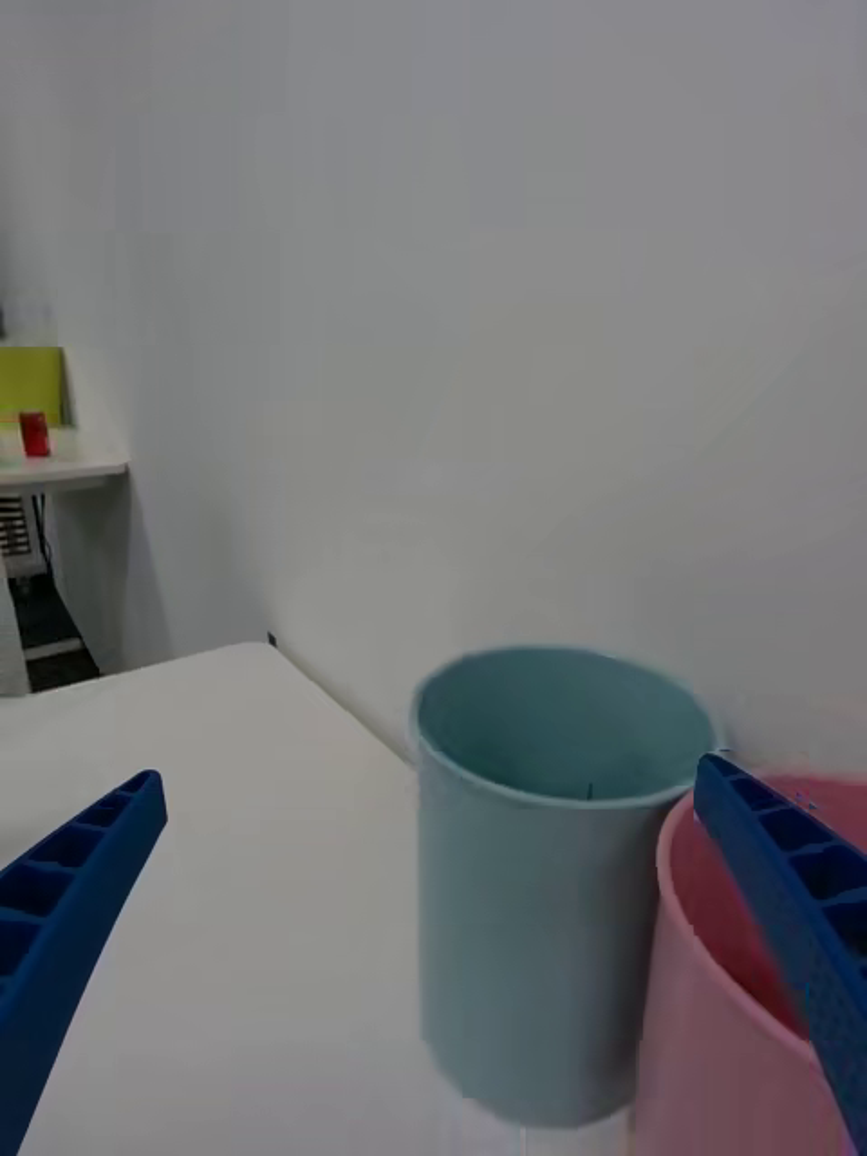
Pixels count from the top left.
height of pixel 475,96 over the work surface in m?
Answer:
0.565 metres
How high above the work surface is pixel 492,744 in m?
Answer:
0.156 metres
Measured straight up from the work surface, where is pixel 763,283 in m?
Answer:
0.437 metres
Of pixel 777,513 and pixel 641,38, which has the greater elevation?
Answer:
Pixel 641,38
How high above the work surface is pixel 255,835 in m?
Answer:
0.000 metres
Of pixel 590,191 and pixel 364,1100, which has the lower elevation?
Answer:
Pixel 364,1100
